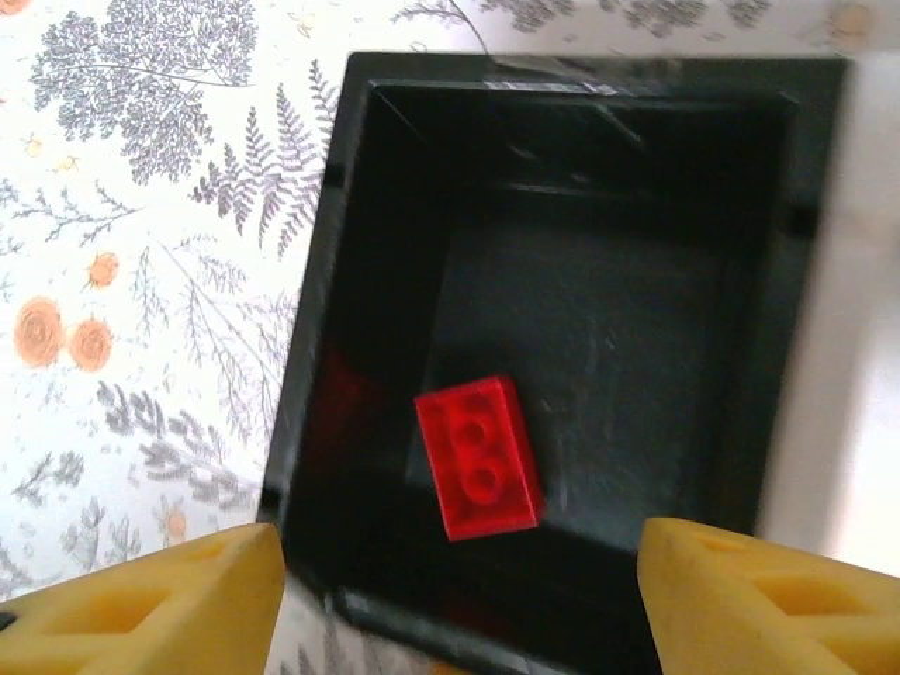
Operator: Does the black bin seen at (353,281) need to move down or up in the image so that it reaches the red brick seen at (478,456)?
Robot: Down
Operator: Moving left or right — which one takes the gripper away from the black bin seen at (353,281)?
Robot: Right
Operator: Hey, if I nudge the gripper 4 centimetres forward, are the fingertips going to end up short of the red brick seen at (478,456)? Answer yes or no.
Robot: Yes
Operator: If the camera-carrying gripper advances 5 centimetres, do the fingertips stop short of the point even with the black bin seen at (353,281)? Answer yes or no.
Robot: Yes
